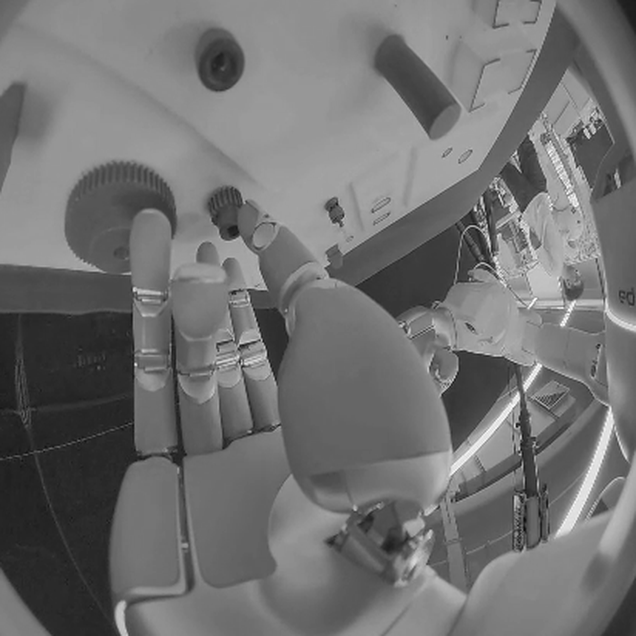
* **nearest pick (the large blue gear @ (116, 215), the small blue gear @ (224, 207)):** the large blue gear
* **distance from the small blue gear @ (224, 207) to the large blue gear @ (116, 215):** 5.9cm
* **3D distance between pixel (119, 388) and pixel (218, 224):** 69.5cm
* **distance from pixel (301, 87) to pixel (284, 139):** 2.4cm
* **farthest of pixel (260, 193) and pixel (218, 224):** pixel (260, 193)
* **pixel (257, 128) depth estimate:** 7.1cm
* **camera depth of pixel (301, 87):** 6.3cm
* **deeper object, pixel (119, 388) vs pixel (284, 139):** pixel (119, 388)
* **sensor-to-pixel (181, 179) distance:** 8.2cm
